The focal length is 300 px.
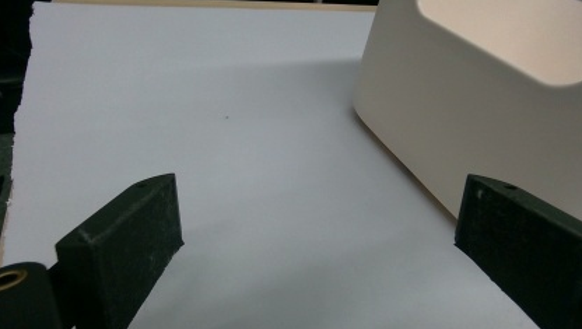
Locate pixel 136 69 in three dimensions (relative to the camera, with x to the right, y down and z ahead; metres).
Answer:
(-0.121, -0.074, 0.236)

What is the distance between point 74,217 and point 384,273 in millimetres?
147

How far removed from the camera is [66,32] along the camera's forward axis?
257mm

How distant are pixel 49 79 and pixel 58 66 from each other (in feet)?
0.059

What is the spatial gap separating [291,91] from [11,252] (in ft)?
0.636

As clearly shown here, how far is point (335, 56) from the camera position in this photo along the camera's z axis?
12.11 inches

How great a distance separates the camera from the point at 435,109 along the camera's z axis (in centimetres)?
16.0

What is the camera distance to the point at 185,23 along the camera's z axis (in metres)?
0.310

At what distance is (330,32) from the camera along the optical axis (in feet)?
1.164

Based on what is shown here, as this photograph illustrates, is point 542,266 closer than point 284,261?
Yes

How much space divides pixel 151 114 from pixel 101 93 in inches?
1.66

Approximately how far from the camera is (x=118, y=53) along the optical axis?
24.7 cm

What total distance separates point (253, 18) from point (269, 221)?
27.6 centimetres

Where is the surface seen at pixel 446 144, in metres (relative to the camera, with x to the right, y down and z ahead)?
(0.082, -0.010, 0.160)

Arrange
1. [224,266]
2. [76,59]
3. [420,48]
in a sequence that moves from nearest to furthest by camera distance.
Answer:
[224,266] < [420,48] < [76,59]

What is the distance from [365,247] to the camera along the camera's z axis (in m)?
0.153

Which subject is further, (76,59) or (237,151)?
(76,59)

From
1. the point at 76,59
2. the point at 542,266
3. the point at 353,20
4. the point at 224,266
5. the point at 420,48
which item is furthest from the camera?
the point at 353,20

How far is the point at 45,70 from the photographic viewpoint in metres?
0.216

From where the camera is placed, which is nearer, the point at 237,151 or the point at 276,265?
the point at 276,265

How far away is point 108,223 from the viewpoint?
62mm

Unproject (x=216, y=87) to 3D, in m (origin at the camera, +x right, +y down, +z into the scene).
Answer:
(-0.058, -0.059, 0.235)

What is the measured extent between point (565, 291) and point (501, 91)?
0.092 m
